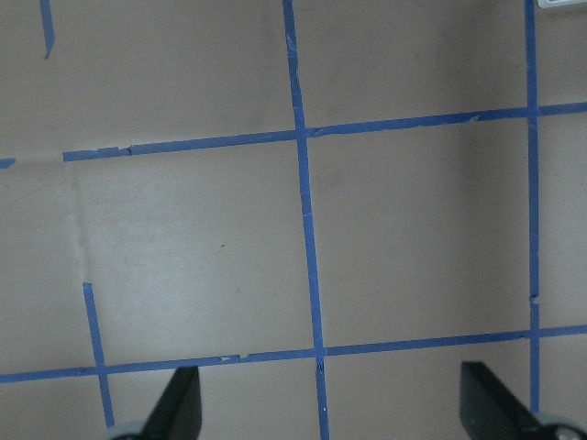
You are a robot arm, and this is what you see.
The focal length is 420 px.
**Looking at this photo, what's the depth of the spot at 324,341? Answer in centimeters.**
47.5 centimetres

**distance from camera to the spot at 391,401? Answer in centimeters.**
48.5 centimetres

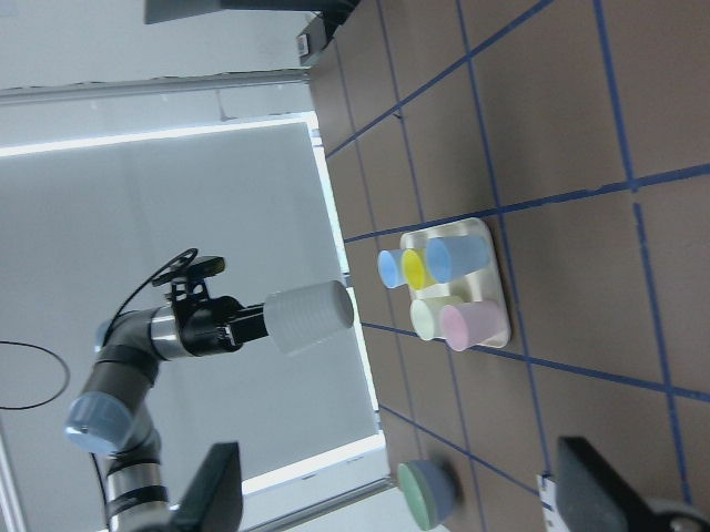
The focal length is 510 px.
**Looking at this photo, what's the depth of the spot at 592,186? Answer in centimeters.**
66.1 centimetres

**distance from camera to the spot at 344,139? Answer in centimeters.**
132.6 centimetres

